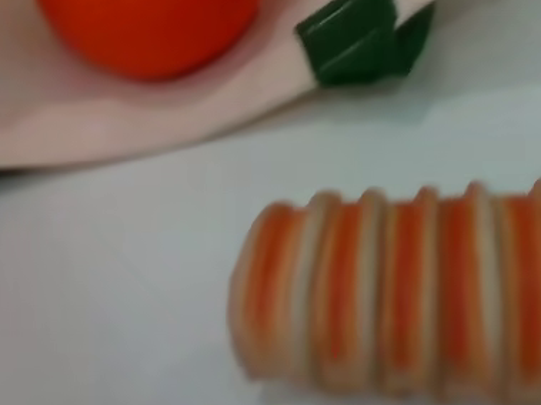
### For this image, is pixel 264,166 less than 50 centimeters away from the camera? Answer yes or no.
yes

### Compute the depth of pixel 173,391 in camera coordinates. Reply in plain English.
That's 26.7 centimeters.

### what depth is pixel 77,381 at
Reply in plain English.
Somewhere near 27.6 centimeters.

### What distance separates pixel 370,27 from the camera? Reply in plain English.
I'd estimate 29.9 centimeters.

### From the camera, how far is pixel 537,321? Reply in plain English.
It's roughly 21.5 centimeters from the lens.

### please estimate depth for pixel 143,257
Reply in plain English.
Approximately 29.9 centimeters.

### Is pixel 3,350 at less than 70 centimeters from the camera? Answer yes or no.
yes

### Can you measure pixel 3,350 to pixel 77,381? Reply in plain English.
My estimate is 3.0 centimeters.

